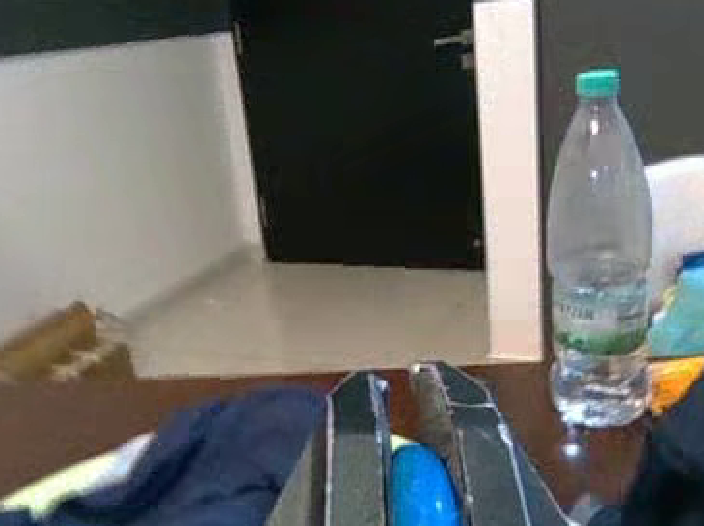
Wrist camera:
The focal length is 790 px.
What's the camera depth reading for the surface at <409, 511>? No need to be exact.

76mm

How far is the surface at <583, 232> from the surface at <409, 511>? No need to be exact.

526mm

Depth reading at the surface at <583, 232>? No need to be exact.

574mm

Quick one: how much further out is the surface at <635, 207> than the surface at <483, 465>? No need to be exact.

462mm

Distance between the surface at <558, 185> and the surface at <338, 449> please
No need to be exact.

537mm

